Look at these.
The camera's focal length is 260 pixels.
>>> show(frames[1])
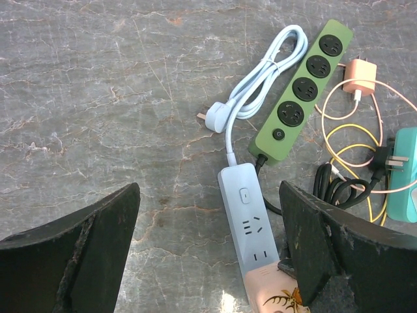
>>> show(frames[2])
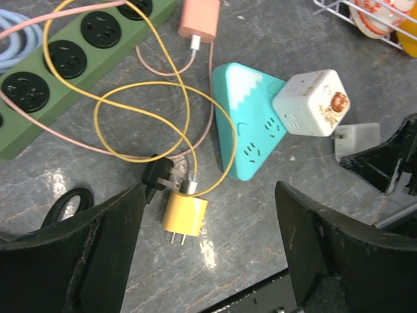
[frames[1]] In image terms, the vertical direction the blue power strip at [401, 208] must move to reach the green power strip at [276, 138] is up.
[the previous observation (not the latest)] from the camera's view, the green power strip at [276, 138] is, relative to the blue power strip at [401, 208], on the left.
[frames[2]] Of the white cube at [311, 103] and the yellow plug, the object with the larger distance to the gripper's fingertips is the white cube.
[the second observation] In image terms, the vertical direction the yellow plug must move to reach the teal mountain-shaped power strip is up.
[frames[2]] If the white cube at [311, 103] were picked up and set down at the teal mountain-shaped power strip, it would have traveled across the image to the left.
